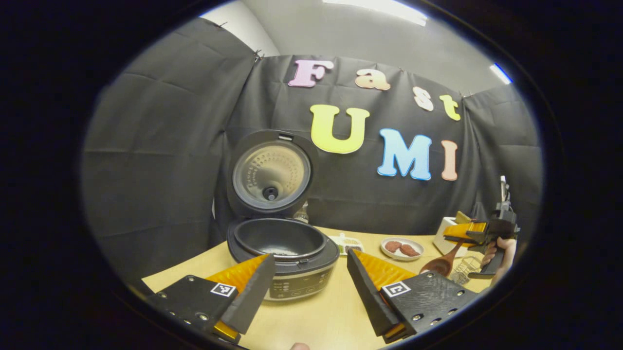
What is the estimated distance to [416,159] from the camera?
2.600 ft

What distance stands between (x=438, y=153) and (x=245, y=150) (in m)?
1.082

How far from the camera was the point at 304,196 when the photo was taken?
464mm

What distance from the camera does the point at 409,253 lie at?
48.5 centimetres

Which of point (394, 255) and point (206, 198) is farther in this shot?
point (206, 198)

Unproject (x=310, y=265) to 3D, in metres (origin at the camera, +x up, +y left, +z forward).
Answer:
(-0.169, 0.002, 0.230)

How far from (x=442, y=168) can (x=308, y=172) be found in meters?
0.939

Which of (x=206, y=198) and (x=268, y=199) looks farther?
(x=206, y=198)

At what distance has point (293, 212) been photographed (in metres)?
0.476

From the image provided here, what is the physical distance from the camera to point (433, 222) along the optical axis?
795mm

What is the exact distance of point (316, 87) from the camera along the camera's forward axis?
0.885 metres

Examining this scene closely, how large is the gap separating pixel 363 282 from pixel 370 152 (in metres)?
0.854

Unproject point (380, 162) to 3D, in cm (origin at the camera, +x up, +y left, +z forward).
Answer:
(11.2, -39.4, 83.4)

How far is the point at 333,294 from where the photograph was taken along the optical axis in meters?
0.281

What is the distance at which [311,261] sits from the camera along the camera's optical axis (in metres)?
0.246

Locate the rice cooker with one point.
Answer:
[282,253]

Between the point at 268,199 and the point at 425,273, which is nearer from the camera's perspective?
the point at 425,273

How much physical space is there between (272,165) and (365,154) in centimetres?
61.7
